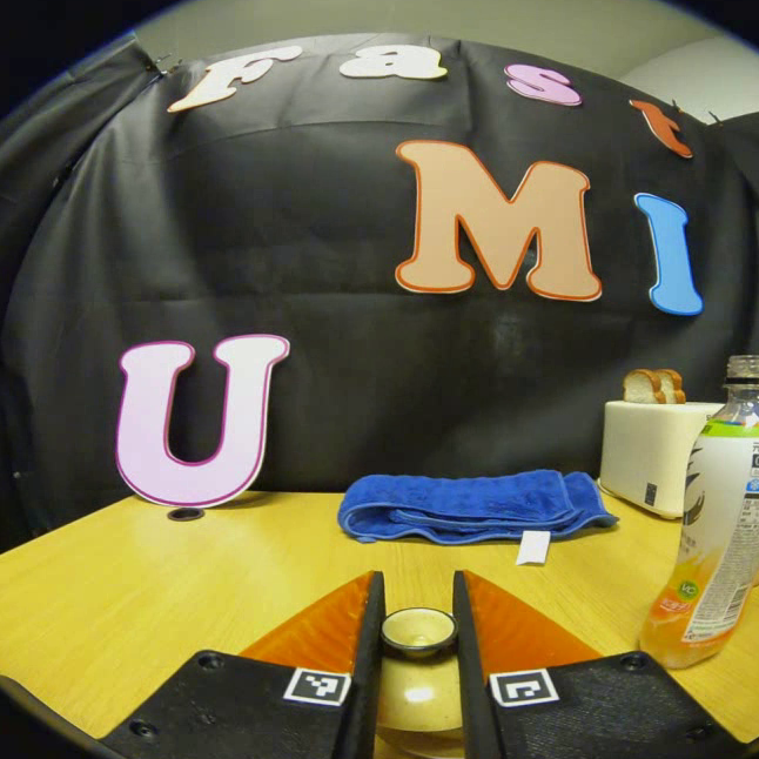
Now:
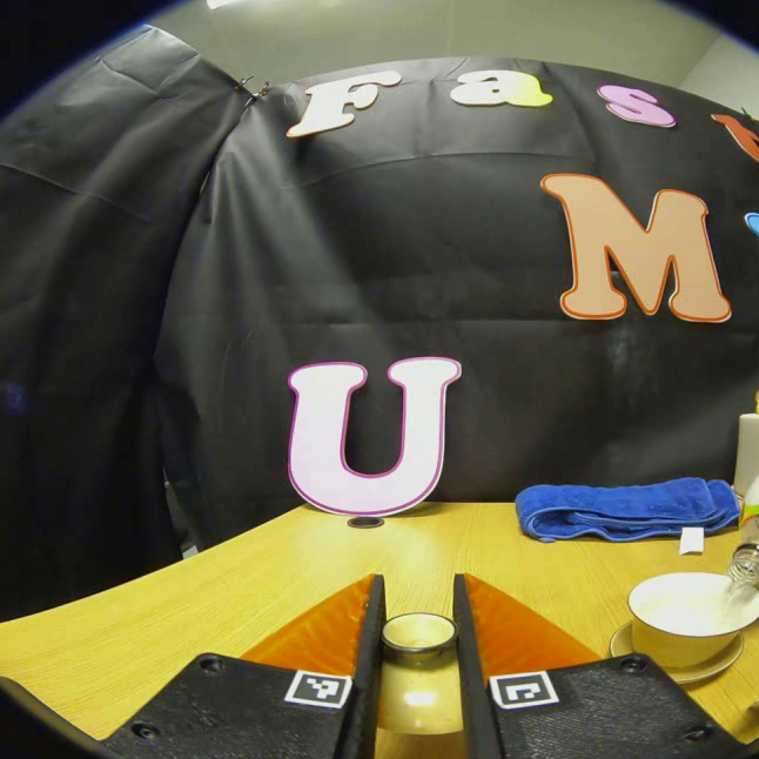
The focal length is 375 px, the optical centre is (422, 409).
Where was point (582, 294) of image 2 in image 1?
[421, 265]
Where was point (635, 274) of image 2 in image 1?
[488, 245]
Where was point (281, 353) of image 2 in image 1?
[114, 332]
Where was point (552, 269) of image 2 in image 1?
[395, 239]
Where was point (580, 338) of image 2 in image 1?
[422, 314]
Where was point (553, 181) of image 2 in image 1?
[411, 148]
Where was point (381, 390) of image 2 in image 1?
[207, 371]
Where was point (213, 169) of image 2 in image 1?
[89, 147]
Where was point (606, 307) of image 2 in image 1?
[449, 279]
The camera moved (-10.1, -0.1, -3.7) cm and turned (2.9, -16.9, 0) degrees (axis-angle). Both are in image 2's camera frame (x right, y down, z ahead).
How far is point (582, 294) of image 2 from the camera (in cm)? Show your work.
Match in image 1: (421, 265)
Lens distortion: too large to triangulate
Depth by eye ≈ 53.0 cm
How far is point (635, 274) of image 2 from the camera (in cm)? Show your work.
Match in image 1: (488, 245)
Lens distortion: too large to triangulate
Depth by eye ≈ 50.5 cm
